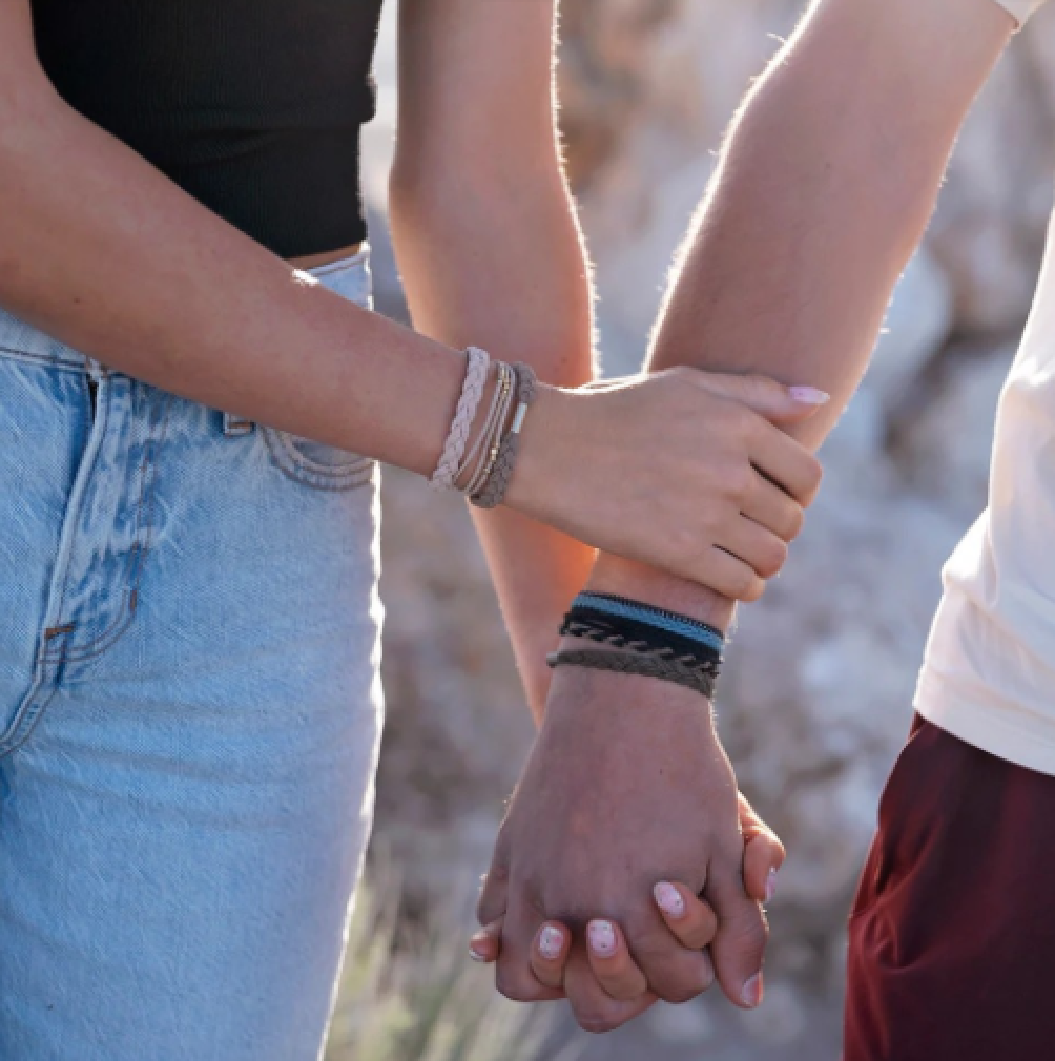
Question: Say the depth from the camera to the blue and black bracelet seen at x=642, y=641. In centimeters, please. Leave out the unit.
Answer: 87.9

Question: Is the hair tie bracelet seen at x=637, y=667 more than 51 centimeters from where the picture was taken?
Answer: Yep.

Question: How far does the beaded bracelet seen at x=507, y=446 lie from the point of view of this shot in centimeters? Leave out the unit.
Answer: 82.7

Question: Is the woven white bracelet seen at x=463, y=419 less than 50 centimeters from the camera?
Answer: Nope.

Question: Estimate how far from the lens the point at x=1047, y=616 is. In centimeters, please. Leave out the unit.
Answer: 82.1

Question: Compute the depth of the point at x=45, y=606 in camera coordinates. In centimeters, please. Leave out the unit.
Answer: 77.9

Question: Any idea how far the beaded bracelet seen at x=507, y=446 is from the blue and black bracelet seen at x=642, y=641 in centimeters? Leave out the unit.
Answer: 10.5

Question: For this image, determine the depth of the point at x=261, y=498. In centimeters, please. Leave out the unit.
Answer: 83.5

